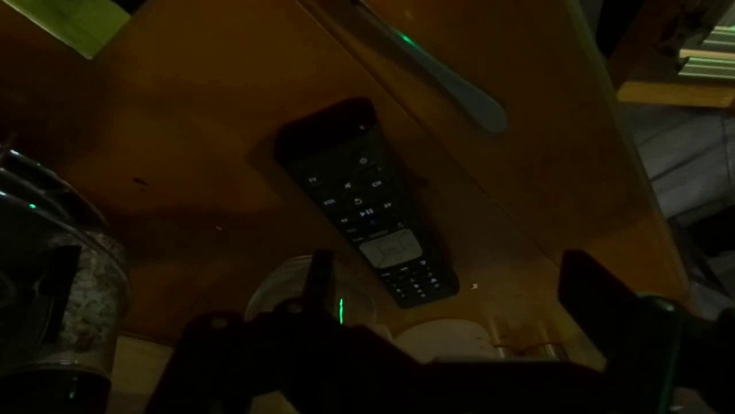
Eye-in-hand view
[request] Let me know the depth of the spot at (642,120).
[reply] Approx. 131.2 cm
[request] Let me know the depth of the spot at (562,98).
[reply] Approx. 21.5 cm
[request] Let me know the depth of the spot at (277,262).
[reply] Approx. 30.1 cm
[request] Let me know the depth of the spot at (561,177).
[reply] Approx. 26.6 cm
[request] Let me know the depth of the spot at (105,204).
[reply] Approx. 23.6 cm
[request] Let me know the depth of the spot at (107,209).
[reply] Approx. 23.8 cm
